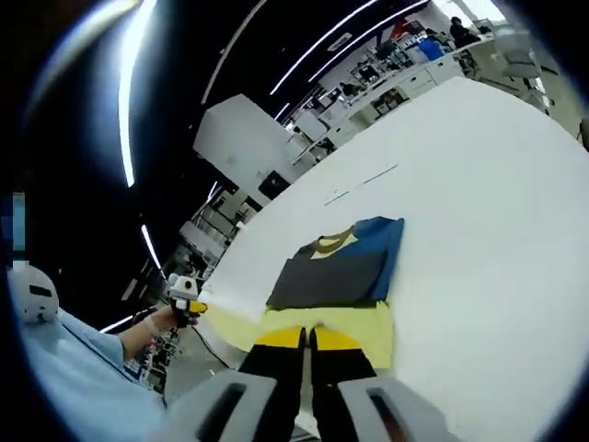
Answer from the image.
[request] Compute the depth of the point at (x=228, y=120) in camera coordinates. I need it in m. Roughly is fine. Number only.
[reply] 2.51
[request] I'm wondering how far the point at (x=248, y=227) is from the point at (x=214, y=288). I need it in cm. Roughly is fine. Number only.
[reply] 71
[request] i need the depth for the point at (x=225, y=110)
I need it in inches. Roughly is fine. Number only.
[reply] 98
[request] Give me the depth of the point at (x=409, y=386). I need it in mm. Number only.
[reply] 130
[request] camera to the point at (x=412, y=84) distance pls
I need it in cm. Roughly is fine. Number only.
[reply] 133
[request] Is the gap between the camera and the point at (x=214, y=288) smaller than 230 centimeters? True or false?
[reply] True.
